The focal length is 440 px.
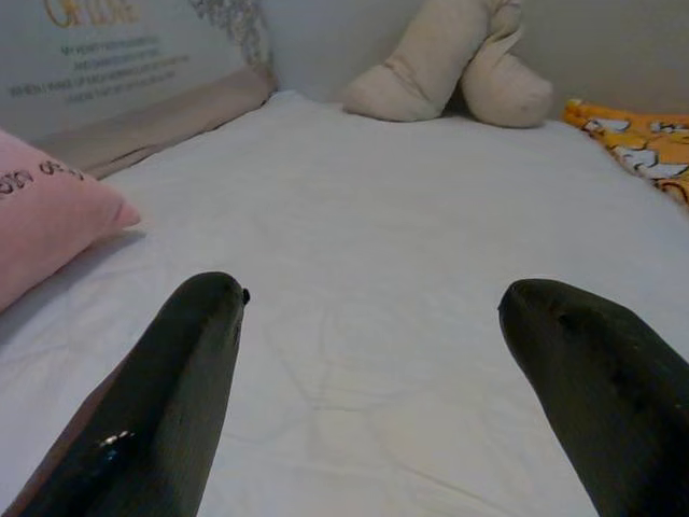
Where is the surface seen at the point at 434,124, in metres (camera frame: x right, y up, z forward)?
(0.204, 0.290, 0.986)

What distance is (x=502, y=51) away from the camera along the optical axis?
96.7 cm

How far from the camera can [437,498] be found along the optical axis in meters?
0.251

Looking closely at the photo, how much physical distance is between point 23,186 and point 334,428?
1.026 feet

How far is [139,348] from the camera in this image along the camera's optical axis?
70 mm

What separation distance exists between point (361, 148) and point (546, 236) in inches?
15.50

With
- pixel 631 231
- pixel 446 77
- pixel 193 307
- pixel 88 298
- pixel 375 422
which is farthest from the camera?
pixel 446 77

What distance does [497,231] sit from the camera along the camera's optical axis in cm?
54.7

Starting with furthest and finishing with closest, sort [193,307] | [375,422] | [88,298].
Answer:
[88,298], [375,422], [193,307]

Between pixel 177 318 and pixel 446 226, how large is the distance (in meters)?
0.505

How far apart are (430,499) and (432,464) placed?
22 mm

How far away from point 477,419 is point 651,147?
31.48 inches

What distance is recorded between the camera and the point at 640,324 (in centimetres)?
7.2

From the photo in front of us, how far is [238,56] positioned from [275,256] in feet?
2.545

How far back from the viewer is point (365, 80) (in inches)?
41.16

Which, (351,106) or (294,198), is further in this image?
(351,106)

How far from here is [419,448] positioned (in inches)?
10.98

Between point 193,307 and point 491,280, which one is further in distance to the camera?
point 491,280

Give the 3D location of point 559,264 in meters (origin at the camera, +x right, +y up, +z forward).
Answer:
(0.239, -0.012, 0.484)

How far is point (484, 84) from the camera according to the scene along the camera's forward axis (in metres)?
0.974

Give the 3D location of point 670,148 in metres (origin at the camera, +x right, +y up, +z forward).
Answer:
(0.625, 0.201, 0.837)

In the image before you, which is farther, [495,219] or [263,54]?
[263,54]

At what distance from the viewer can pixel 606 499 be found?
7.2 centimetres
